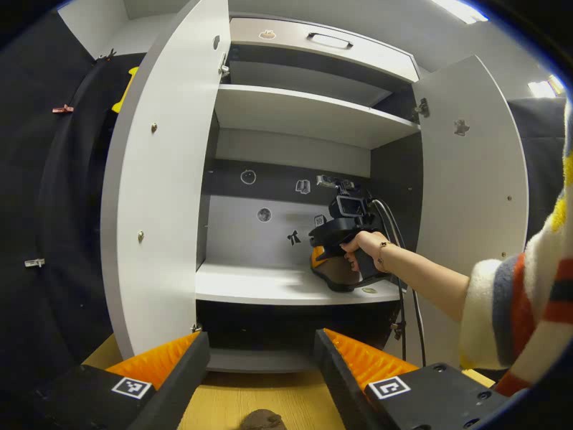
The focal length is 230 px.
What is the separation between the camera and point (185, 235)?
11.96 inches

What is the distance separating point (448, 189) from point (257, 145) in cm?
52.3

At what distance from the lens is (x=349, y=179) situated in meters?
0.702

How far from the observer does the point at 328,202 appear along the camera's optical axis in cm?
69.2

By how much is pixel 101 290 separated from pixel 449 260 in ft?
4.044

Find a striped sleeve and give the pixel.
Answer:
[536,301]

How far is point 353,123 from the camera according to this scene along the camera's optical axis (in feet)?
1.695

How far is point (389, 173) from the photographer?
0.607 m

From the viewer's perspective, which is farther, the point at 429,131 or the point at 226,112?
the point at 226,112

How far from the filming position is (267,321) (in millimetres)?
607

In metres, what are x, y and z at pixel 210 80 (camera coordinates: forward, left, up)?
(0.305, 0.118, 0.258)

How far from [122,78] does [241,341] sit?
124.5 centimetres

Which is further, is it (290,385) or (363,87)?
(363,87)

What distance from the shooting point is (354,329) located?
583mm

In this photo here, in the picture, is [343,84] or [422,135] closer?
[422,135]

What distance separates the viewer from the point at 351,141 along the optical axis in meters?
0.662

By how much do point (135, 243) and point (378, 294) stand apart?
487 mm

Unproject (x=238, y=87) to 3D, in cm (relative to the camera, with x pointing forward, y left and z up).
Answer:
(39.6, 9.0, 29.9)
